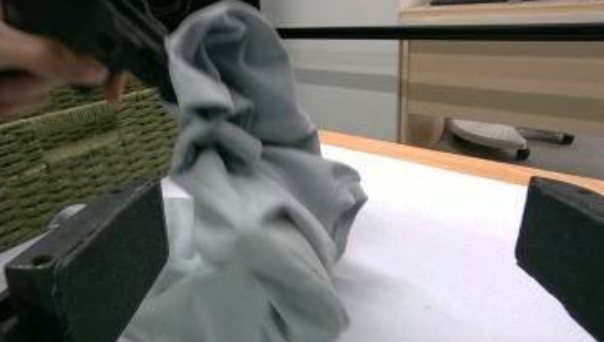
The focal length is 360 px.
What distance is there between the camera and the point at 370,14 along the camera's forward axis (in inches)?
55.96

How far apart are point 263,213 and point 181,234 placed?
0.162 m

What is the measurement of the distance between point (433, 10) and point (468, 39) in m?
0.345

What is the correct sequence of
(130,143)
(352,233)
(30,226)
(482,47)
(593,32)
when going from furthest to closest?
(482,47), (593,32), (130,143), (30,226), (352,233)

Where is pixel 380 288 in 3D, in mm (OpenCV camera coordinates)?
(61, 90, 277)

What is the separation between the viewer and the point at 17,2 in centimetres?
18.5

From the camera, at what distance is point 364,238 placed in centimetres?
33.4

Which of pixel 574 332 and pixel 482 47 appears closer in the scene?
pixel 574 332

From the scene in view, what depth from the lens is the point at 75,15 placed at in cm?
19.4

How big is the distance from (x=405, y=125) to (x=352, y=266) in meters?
1.342

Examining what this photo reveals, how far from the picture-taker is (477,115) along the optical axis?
1.368 metres

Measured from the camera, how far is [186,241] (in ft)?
1.059

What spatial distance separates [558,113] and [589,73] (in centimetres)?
15.2

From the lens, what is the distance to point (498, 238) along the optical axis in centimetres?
31.5

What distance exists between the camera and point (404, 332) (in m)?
0.239

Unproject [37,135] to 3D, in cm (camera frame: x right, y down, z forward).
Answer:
(-26.7, -3.6, 36.5)

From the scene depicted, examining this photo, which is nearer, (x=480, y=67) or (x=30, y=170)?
(x=30, y=170)
